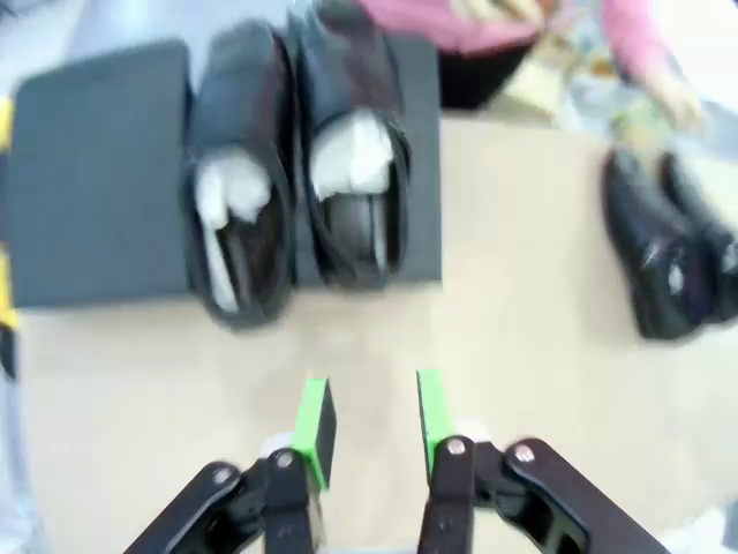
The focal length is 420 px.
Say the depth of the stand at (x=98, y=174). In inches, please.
12.4 in
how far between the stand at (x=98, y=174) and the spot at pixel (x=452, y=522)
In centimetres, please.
38.6 cm
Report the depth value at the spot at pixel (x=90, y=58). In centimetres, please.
30.0 cm
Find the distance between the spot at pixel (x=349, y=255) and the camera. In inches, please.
10.4 in
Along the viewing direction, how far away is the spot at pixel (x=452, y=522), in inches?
2.8 in
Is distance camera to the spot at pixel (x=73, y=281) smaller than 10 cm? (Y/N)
N
